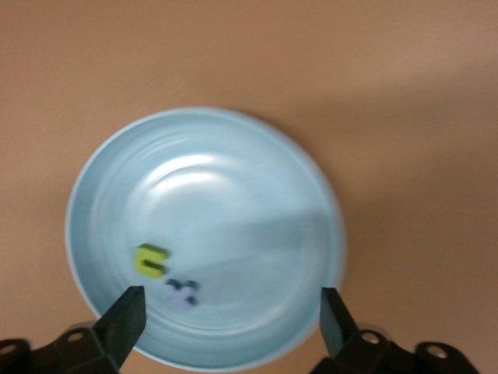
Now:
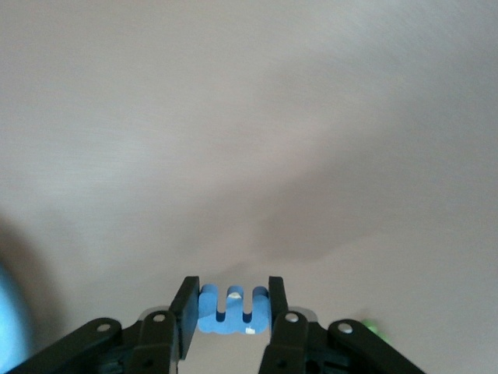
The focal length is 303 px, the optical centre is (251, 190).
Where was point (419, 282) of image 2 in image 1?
out of view
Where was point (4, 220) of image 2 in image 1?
[341, 172]
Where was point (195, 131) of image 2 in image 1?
out of view
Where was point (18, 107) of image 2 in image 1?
[406, 75]
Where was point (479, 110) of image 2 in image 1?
out of view
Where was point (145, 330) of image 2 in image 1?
on the gripper
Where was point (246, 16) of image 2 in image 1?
out of view
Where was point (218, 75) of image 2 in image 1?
out of view
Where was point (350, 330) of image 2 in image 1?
on the gripper
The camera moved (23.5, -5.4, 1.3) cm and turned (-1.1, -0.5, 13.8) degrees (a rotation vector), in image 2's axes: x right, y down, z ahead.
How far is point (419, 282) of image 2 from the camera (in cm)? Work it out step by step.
Match in image 1: out of view, so can't triangulate
Depth ≈ 21.0 cm
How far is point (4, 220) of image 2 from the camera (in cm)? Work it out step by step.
Match in image 1: (341, 172)
Lens distortion: small
Without the rotation = (341, 172) rotated by (1.1, 0.5, -13.8) degrees = (336, 145)
Parallax in x = 336 − 4 = 332 px
Pixels from centre = 336 − 251 = 85 px
Depth = (focal length × move right − pixels from centre × move ahead) / parallax = (303 × 23.5 − 85 × 1.3) / 332 = (7120.5 − 110.5) / 332 = 7010 / 332 = 21.1 cm
